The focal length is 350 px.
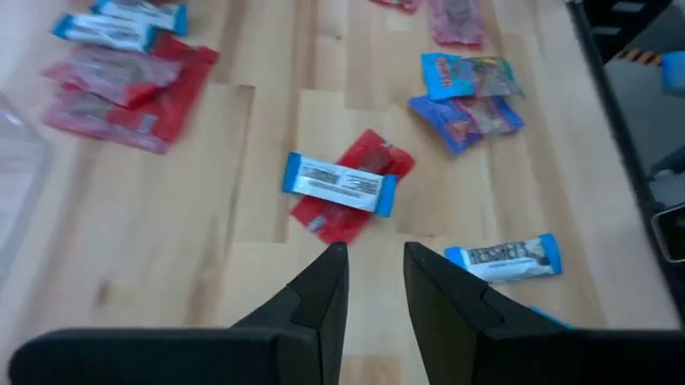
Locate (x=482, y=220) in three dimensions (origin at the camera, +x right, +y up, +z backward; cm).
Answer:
(11.7, -2.2, -29.7)

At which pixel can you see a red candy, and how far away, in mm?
(330,219), 283 mm

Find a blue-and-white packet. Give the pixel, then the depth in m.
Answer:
(339,184), 0.277 m

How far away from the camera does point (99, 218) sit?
10.55 inches

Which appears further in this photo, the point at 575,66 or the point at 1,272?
the point at 575,66

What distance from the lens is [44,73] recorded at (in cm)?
30.9

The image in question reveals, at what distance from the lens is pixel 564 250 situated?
0.960ft

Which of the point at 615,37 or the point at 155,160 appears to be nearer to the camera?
the point at 155,160

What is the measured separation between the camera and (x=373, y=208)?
27.1 centimetres

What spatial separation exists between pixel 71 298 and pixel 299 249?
0.164m

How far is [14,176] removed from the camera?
275 mm

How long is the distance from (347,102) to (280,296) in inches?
11.38

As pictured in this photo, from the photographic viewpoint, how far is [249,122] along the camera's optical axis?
0.316 m

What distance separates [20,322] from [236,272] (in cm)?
14.4

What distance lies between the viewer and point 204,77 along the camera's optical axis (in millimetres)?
331

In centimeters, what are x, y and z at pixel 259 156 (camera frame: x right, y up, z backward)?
(-7.5, 3.4, -30.3)

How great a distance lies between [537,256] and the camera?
27.7 cm

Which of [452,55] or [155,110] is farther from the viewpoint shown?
[452,55]

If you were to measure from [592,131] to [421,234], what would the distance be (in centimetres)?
22.1
